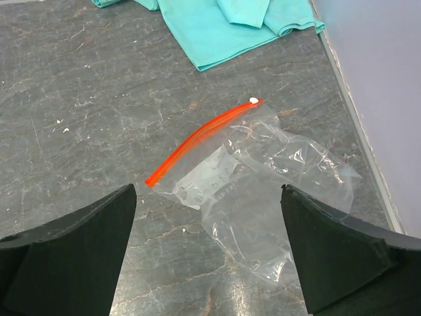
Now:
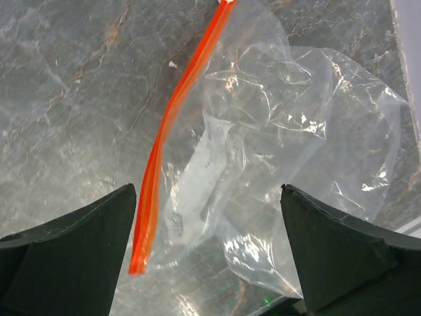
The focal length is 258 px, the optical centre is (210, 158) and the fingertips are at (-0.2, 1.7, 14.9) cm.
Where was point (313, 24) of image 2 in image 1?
[301, 127]
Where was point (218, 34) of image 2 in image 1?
[242, 111]
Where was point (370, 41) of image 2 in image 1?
[340, 145]
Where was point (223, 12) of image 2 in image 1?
[248, 105]
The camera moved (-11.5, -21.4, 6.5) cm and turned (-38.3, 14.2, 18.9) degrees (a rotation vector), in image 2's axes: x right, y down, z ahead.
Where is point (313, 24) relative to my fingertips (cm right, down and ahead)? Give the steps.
Same point in image 1: (301, 127)
Lens distortion: small
Without the rotation = (301, 127) rotated by (38.3, -14.2, -18.9) degrees = (199, -122)
Shift in y = -122 - 24 = -146 px
Pixels from centre = -122 - 158 = -280 px
Depth = (focal length × move down - pixels from centre × move ahead) / shift = (258 × (-21.4) - (-280) × 6.5) / (-146) = (-5521.2 - (-1820)) / (-146) = -3701.2 / (-146) = 25.4 cm
Right of the camera ≈ 10.3 cm
Down from the camera ≈ -13.5 cm
Offset = (right, down, depth) - fingertips = (10.3, -13.5, 25.4) - (-0.2, 1.7, 14.9) = (10.5, -15.2, 10.5) cm
Would the fingertips close on that exact spot? no
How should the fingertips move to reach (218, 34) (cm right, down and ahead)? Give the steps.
Same point in image 1: (242, 111)
Lens distortion: small
Without the rotation = (242, 111) rotated by (38.3, -14.2, -18.9) degrees = (110, -134)
Shift in y = -134 - 34 = -168 px
Pixels from centre = -134 - 158 = -292 px
Depth = (focal length × move down - pixels from centre × move ahead) / shift = (258 × (-21.4) - (-292) × 6.5) / (-168) = (-5521.2 - (-1898)) / (-168) = -3623.2 / (-168) = 21.6 cm
Right of the camera = (x - centre x) × depth / focal length = (218 - 210) × 21.6 / 258 = 0.7 cm
Down from the camera = (y - centre y) × depth / focal length = (34 - 158) × 21.6 / 258 = -10.4 cm
Offset = (right, down, depth) - fingertips = (0.7, -10.4, 21.6) - (-0.2, 1.7, 14.9) = (0.9, -12.1, 6.7) cm
Would the fingertips close on that exact spot? no
